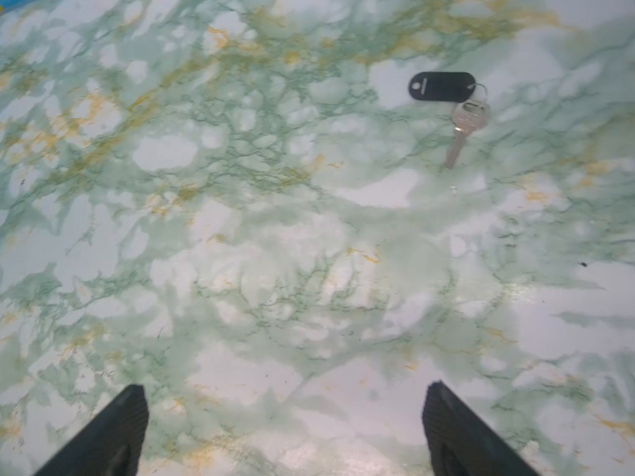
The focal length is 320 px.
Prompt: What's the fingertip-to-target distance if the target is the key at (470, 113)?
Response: 0.24 meters.

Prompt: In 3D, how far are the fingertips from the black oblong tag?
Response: 0.25 meters.

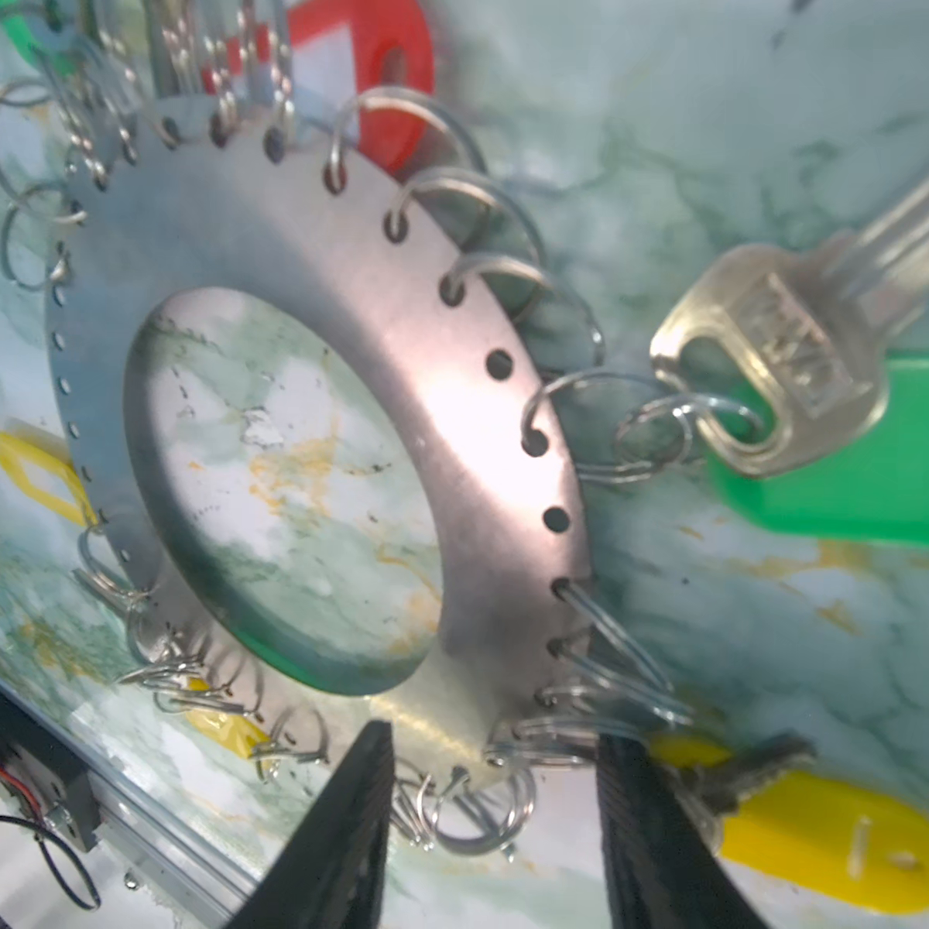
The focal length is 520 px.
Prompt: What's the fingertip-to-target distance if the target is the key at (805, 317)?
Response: 0.08 meters.

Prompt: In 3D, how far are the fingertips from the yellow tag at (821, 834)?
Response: 0.06 meters.

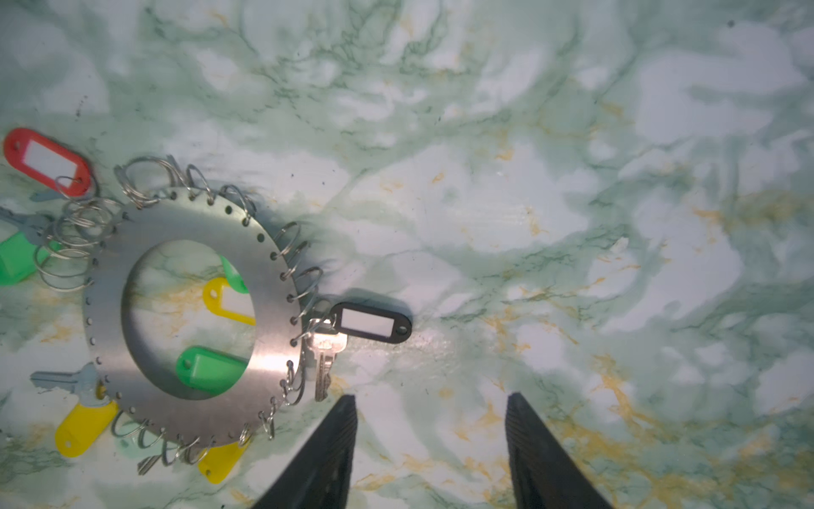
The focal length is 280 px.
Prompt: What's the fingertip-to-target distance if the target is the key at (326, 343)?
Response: 0.10 meters.

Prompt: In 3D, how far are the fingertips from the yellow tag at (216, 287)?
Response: 0.15 meters.

